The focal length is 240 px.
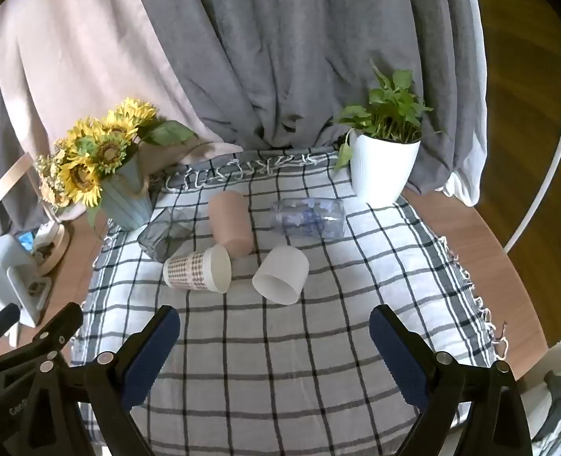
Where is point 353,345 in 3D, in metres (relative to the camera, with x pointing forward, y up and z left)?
(0.283, -0.155, -0.098)

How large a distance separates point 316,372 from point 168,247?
32.2cm

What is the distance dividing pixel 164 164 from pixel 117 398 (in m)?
0.601

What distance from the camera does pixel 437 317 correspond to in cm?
28.9

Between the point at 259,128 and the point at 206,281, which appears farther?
the point at 259,128

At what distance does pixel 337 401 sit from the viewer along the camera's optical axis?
23.2 cm

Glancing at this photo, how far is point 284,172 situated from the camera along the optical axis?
0.562m

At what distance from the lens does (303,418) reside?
220 millimetres

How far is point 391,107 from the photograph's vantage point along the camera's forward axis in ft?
1.153

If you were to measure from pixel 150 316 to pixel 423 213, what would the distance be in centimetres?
56.2

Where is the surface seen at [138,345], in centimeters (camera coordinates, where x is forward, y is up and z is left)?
(6.8, -4.2, 5.1)

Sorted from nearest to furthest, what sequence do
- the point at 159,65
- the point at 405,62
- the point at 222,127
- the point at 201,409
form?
the point at 201,409 → the point at 405,62 → the point at 159,65 → the point at 222,127

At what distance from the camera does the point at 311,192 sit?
0.513 m

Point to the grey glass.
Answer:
(165, 234)

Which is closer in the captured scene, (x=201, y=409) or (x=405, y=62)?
(x=201, y=409)

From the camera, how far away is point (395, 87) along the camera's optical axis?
13.80 inches

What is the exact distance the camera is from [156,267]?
0.398 metres

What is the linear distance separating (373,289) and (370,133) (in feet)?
0.860
